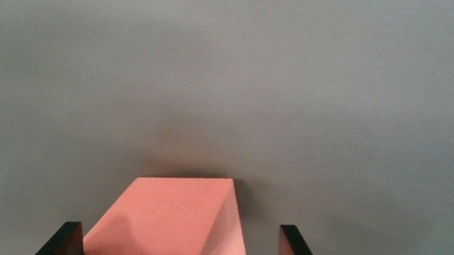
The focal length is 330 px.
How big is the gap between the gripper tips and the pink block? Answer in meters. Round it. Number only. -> 0.03
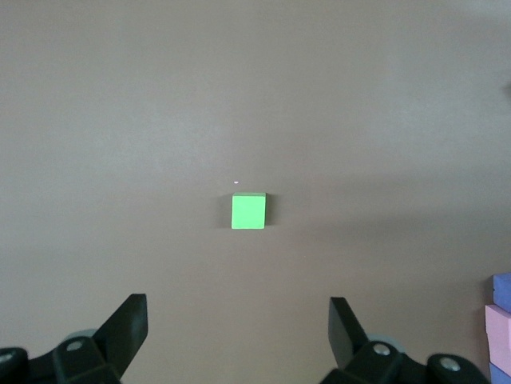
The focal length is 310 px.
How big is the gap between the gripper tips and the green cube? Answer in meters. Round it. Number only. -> 0.40
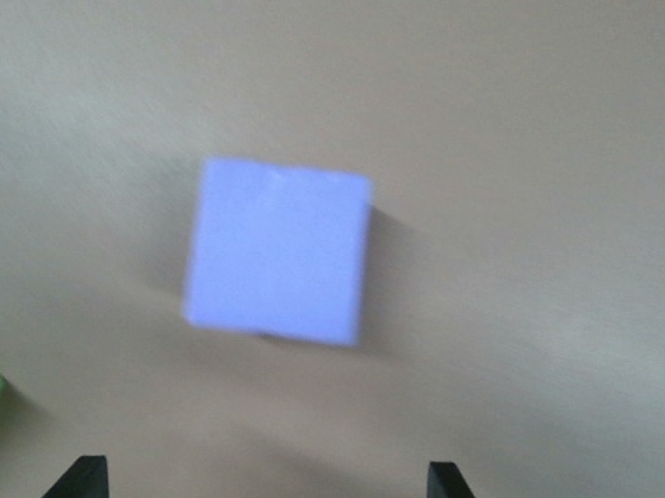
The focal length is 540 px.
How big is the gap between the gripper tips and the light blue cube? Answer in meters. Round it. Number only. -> 0.09
